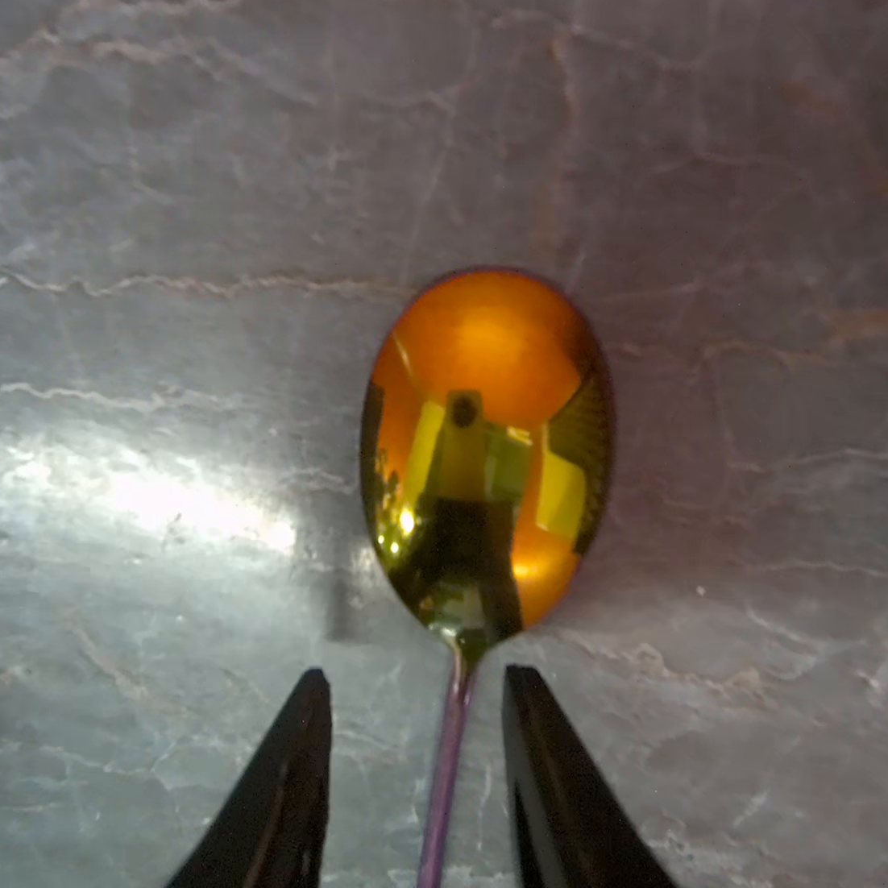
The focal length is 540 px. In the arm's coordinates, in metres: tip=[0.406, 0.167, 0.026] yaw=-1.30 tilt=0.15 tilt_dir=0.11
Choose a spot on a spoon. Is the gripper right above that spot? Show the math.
Spoon: at (487, 458)
Going straight down, the gripper lands at: (417, 648)
Gap right in the image: about 0.009 m
Gap up in the image: about 0.045 m
Image right, in the arm's axes = (cos(yaw), sin(yaw)) = (cos(-1.30), sin(-1.30)) = (0.267, -0.964)
Image up, in the arm's axes = (-sin(yaw), cos(yaw)) = (0.964, 0.267)
Move = gap right * image right + gap up * image up = 0.009 * (0.267, -0.964) + 0.045 * (0.964, 0.267) = (0.046, 0.003) m
Target = tip + move = (0.406, 0.167) + (0.046, 0.003) = (0.452, 0.170) m
Length of the move = sqrt(0.046^2 + 0.003^2) = 0.046 m
Lined up (within 0.02 m)? 0.046 >= 0.02, so no
